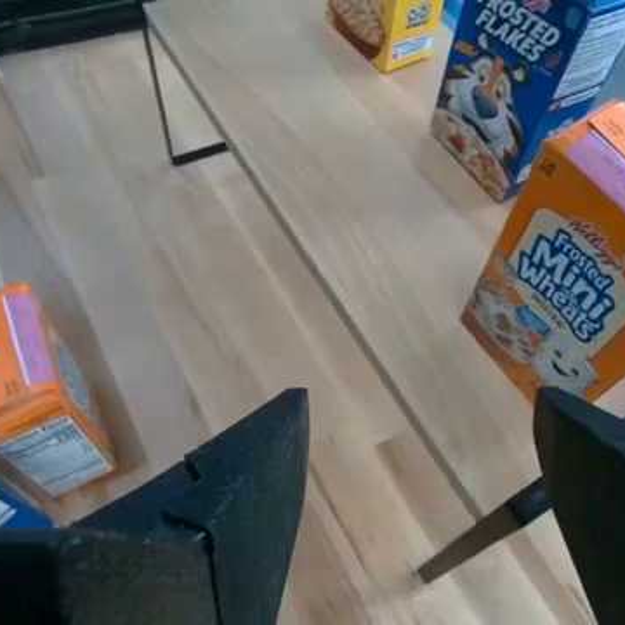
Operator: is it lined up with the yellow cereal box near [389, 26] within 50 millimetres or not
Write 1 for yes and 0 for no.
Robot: 0
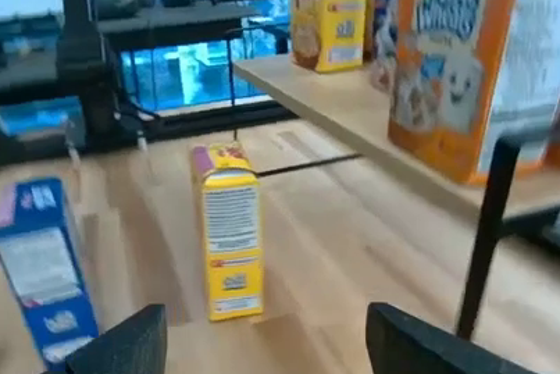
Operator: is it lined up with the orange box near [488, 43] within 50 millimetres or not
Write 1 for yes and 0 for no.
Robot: 0
